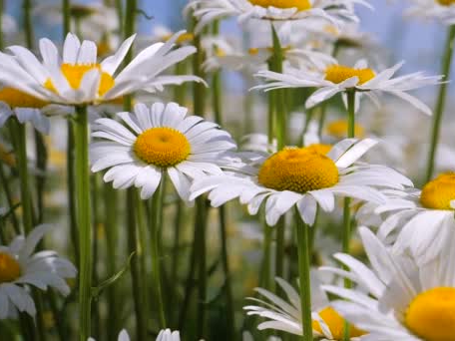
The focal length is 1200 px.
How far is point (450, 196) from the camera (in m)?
0.269
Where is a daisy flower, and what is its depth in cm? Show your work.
Pixel: (302, 180)
Edges: (191, 190), (404, 176)
Apparent size = √((404 − 191)² + (190 − 176)²) = 213 px
True size ≈ 4.9 cm
Depth = focal length × true size ÷ apparent size = 1200 × 4.9 ÷ 213 = 27.6 cm
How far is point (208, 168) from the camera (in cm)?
29.0
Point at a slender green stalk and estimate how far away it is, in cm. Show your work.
Pixel: (440, 101)
Edges: (426, 180), (454, 25)
Apparent size = √((454 − 426)² + (180 − 25)²) = 158 px
True size ≈ 5.5 cm
Depth = focal length × true size ÷ apparent size = 1200 × 5.5 ÷ 158 = 41.8 cm
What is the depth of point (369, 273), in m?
0.248
